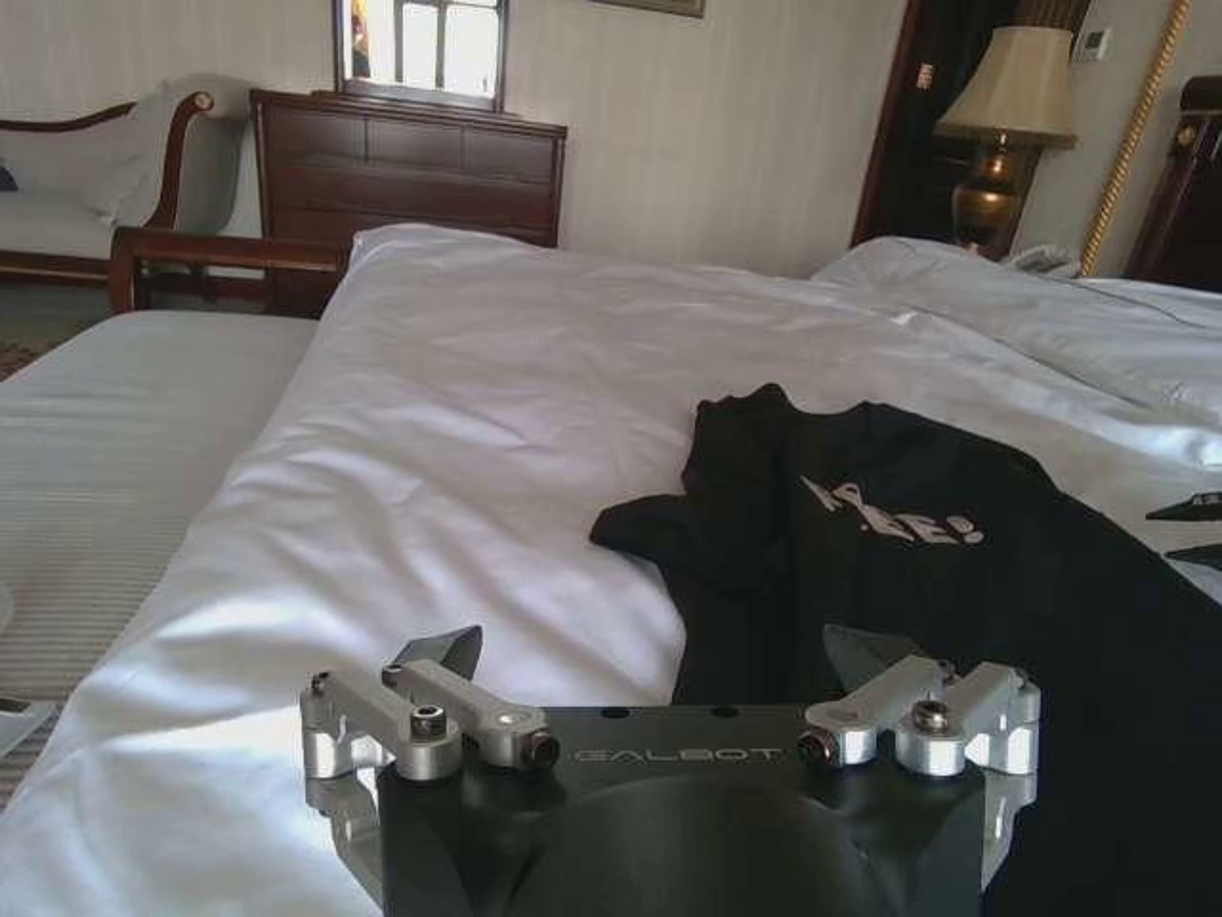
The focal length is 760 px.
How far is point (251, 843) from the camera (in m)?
0.282
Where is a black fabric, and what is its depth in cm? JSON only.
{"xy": [875, 516], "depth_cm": 59.0}
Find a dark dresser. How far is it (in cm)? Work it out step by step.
Position in the image: (350, 163)
Opposite edges: (258, 164), (562, 179)
Span in the image = √((562 − 258)² + (179 − 164)²) = 304 px
Physical span ≈ 114.9 cm
Depth = focal length × physical span ÷ span in the image = 760 × 114.9 ÷ 304 = 287.2 cm
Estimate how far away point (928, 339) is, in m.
1.325
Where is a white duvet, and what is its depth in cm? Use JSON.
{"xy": [493, 390], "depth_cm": 74.2}
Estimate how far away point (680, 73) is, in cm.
338.9
